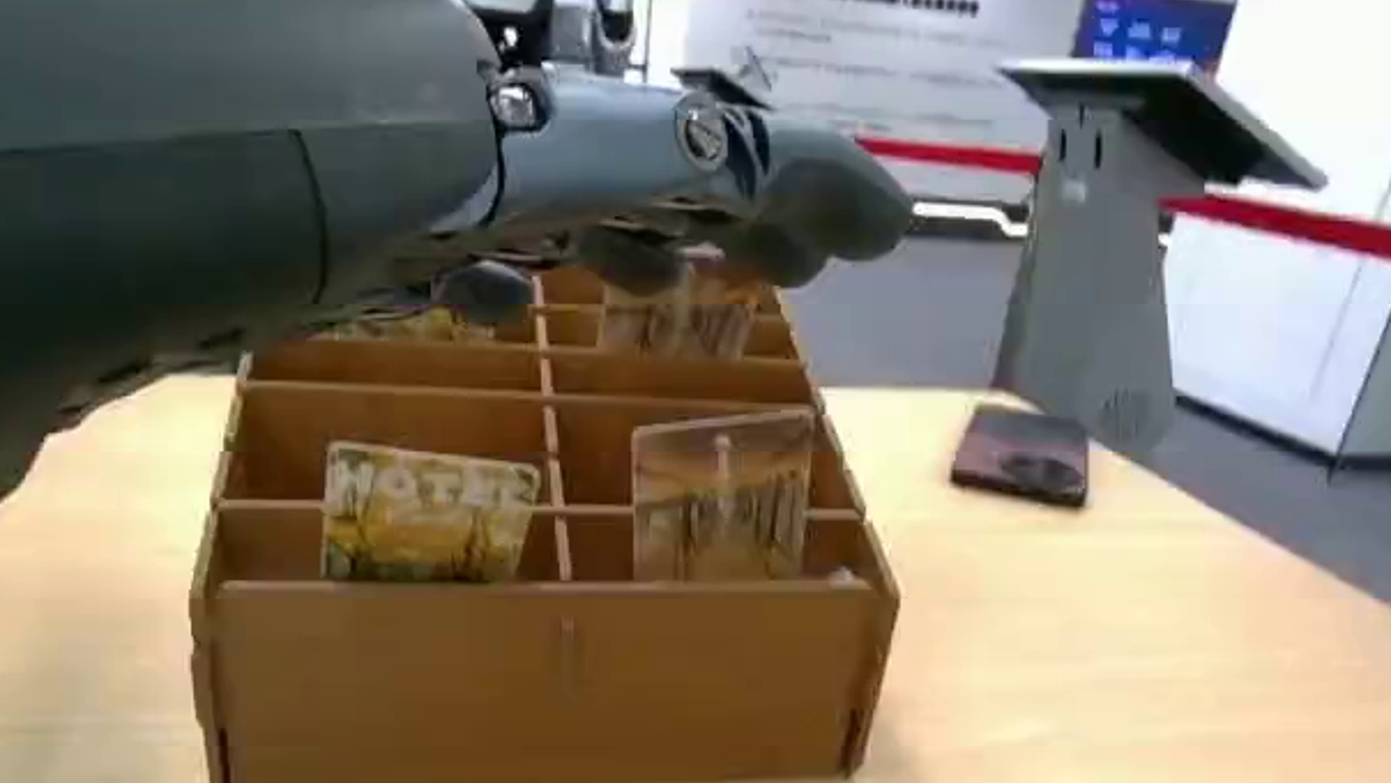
If a laser pointer held at the yellow card located at x=431, y=512 put its dot on the paler card located at x=719, y=498, in which direction across the image was it shining, left or right? Answer: right
After a horizontal flip of the image, would the yellow card located at x=431, y=512 sit on the right side of the paler card located at x=719, y=498? Answer: yes
